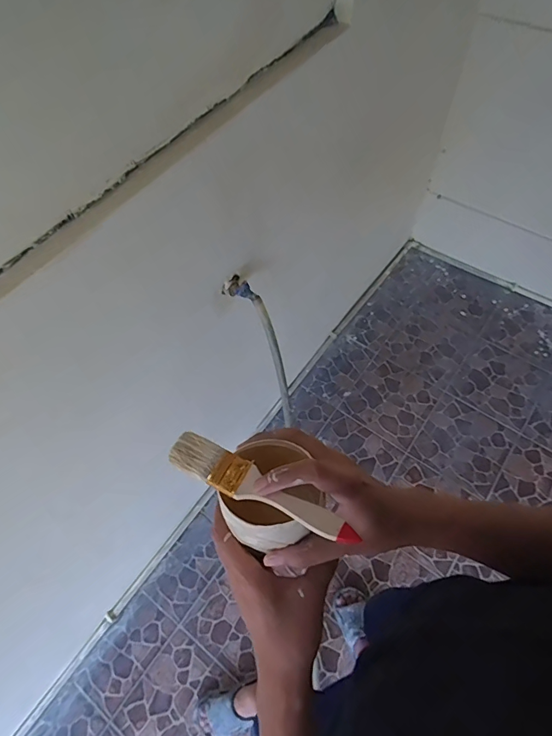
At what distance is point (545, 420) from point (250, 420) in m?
1.083

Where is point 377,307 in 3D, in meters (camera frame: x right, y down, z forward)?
(0.438, -0.262, 1.849)

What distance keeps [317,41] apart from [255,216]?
636 mm

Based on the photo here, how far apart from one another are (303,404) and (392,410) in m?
0.338

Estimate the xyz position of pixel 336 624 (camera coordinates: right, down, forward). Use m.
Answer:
(0.183, 0.777, 1.305)

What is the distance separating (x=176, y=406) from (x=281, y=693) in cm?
137.9

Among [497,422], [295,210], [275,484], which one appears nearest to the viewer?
[275,484]

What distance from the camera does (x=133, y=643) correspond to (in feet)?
4.351

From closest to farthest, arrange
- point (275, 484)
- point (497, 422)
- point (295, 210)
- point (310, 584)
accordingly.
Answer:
point (275, 484) < point (310, 584) < point (295, 210) < point (497, 422)

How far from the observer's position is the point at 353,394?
1.668 metres

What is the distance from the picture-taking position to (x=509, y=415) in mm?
1590

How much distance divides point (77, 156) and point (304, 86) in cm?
86.4

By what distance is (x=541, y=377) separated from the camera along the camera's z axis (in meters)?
1.637

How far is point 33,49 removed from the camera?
1.854 feet

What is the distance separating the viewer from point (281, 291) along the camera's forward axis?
1.562 meters

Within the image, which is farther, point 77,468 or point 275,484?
point 77,468

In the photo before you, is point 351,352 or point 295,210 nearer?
point 295,210

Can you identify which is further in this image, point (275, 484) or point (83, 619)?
point (83, 619)

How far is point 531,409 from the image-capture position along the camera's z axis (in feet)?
5.203

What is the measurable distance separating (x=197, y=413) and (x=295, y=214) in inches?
32.19

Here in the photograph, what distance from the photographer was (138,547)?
1.543 meters

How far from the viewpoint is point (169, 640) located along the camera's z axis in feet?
4.348

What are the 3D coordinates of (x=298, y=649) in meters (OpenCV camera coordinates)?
(0.019, 0.236, 0.360)
